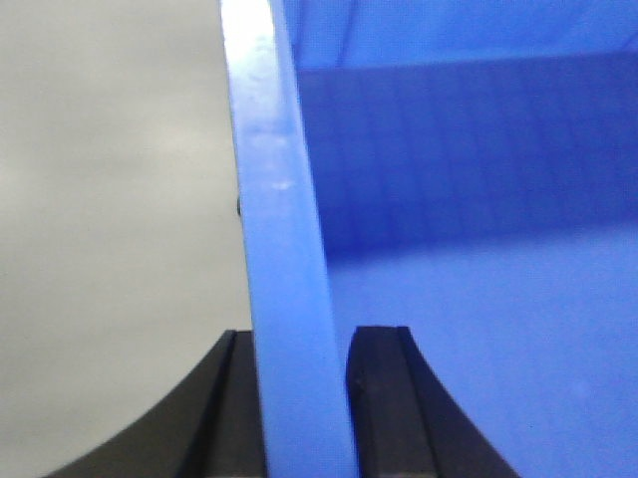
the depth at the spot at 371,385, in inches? 3.5 in
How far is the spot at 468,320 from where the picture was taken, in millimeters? 260 mm
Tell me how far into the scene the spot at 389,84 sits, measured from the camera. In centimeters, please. 29.9 cm
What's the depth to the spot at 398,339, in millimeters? 103 mm
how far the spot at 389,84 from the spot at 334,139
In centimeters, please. 5.2 cm
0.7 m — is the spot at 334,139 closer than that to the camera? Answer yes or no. Yes
